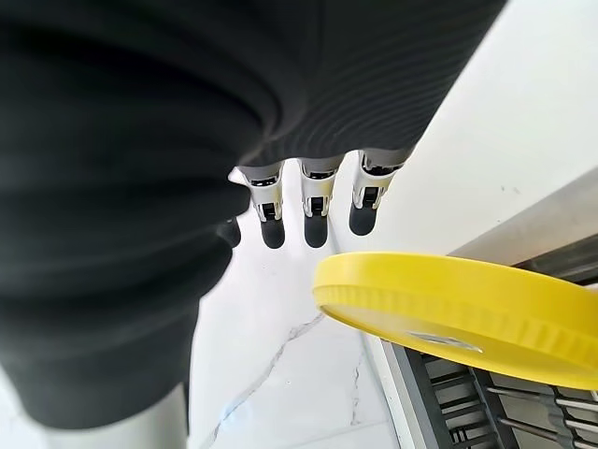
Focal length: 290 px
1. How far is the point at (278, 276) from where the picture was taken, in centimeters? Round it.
54 centimeters
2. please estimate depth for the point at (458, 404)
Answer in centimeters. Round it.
35 centimeters
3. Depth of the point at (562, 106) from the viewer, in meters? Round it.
0.14 meters
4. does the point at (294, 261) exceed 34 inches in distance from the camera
no
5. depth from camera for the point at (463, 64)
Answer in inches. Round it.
3 inches
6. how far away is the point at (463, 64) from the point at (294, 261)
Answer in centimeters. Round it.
48 centimeters
